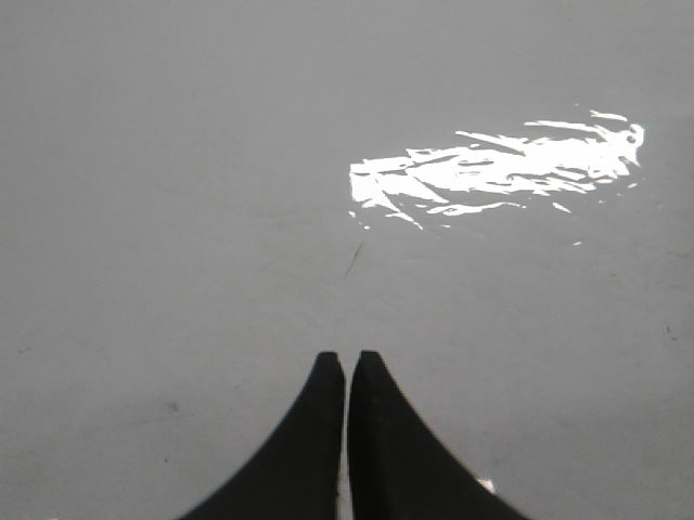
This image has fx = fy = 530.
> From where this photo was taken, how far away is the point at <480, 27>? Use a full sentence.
The point at <480, 27> is at a depth of 26.4 cm.
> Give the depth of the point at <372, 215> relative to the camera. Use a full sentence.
The camera sees the point at <372, 215> at a depth of 23.0 cm.
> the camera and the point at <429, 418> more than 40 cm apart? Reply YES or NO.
NO
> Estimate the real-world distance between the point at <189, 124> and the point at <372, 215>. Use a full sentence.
The direct distance between the point at <189, 124> and the point at <372, 215> works out to 9.9 cm.
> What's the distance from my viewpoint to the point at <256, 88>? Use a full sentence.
The depth of the point at <256, 88> is 26.0 cm.
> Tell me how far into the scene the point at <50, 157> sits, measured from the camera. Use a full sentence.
The distance between the lens and the point at <50, 157> is 25.1 cm.
